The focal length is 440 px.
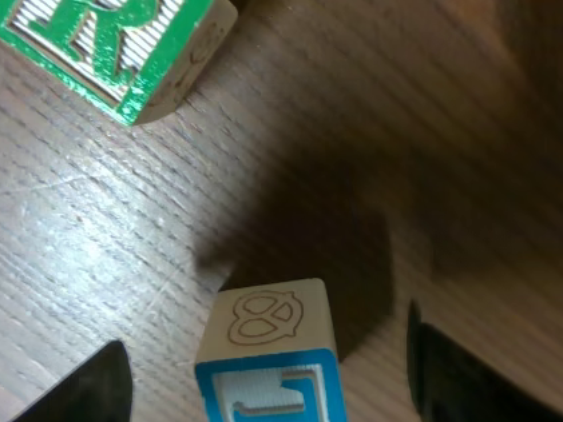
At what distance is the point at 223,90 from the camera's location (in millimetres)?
101

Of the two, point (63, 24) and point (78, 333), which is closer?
point (63, 24)

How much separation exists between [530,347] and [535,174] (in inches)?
1.93

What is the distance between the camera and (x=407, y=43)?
9.7 cm

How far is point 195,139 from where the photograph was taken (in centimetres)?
10.5

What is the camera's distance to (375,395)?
0.13 metres

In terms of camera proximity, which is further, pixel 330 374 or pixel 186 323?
pixel 186 323

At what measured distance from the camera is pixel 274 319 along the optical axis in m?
0.10

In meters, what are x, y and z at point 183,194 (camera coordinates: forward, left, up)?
(0.109, 0.025, 0.004)

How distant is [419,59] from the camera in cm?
9.8

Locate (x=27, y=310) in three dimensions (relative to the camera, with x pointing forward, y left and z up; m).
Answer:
(0.121, 0.074, -0.029)

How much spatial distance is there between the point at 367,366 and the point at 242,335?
47mm

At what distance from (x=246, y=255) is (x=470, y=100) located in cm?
6.5

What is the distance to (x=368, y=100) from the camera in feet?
0.33

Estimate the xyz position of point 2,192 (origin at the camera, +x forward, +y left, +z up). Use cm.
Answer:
(11.0, 7.4, 0.5)

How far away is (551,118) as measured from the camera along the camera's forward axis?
102 mm

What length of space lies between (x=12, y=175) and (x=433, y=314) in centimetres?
11.7

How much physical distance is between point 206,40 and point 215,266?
0.191ft

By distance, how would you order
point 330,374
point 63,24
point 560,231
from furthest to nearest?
point 560,231 > point 330,374 > point 63,24

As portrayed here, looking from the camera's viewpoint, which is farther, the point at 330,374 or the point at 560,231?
the point at 560,231

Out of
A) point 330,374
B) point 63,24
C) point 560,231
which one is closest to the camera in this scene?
point 63,24

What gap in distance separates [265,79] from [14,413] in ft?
0.43

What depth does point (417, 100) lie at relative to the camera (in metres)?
0.10
